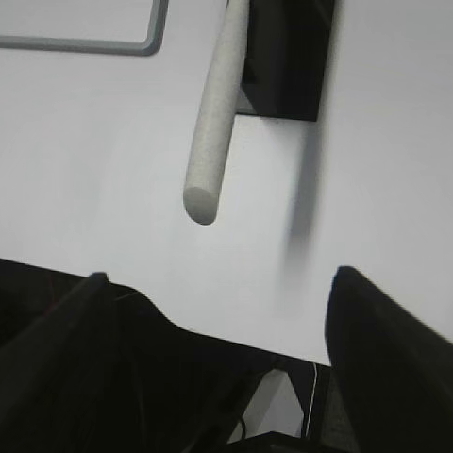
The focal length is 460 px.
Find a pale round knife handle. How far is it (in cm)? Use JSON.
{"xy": [223, 80], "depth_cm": 24.1}
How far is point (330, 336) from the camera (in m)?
0.117
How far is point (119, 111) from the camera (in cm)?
41.3
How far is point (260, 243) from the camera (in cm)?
37.1
